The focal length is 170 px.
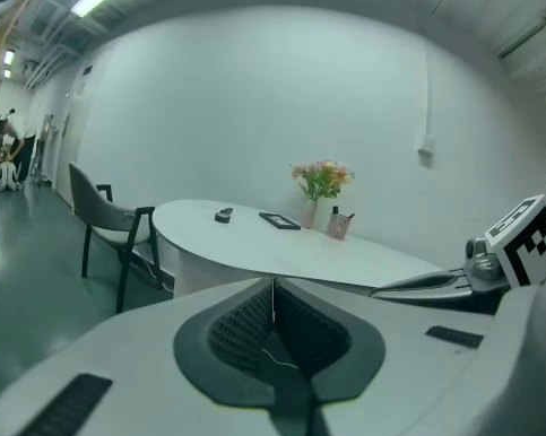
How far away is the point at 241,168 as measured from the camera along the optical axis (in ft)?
3.07

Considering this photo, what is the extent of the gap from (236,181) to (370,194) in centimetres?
74.7

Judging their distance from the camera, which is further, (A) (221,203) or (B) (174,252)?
(B) (174,252)

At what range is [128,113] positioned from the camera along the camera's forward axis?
103.9 cm

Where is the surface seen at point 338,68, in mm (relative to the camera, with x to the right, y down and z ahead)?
(389, -858, 734)

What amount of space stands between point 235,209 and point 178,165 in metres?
0.60

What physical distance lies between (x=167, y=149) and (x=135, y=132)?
443 millimetres

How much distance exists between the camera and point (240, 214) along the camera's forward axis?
715 millimetres

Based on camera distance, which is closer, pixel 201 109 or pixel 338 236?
pixel 338 236

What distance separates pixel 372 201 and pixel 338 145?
357 millimetres

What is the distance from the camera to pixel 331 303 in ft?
0.26

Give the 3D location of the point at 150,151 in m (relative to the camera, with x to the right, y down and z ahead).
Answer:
(-0.904, -0.465, 1.040)

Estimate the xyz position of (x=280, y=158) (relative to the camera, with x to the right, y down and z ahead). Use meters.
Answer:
(0.043, -0.322, 0.888)

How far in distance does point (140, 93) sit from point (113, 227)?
1183 mm

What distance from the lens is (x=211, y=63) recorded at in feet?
2.81

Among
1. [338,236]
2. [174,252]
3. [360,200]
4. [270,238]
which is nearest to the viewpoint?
[270,238]

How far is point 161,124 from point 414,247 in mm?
1859

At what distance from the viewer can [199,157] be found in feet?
3.19

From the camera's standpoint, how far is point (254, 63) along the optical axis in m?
0.81

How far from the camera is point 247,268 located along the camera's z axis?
333 mm

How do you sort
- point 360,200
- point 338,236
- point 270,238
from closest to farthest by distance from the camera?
point 270,238 → point 338,236 → point 360,200

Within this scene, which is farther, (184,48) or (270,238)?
(184,48)

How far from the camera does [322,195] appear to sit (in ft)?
2.47
